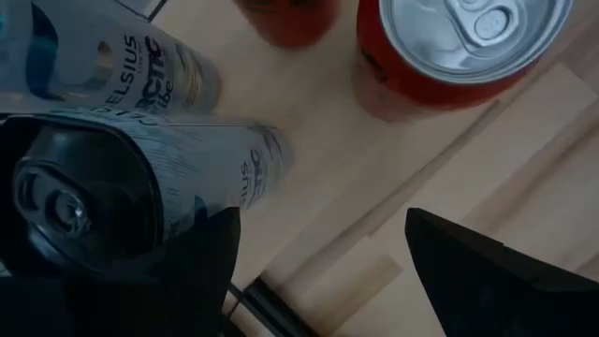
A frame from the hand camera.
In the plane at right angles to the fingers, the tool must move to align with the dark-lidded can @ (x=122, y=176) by six centimetres to the left and two centimetres up.
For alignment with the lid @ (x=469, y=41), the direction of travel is right.
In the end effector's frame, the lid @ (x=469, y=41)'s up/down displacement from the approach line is six centimetres up.
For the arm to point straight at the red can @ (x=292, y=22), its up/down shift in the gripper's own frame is eight centimetres up.
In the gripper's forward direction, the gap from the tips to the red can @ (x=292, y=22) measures nine centimetres.
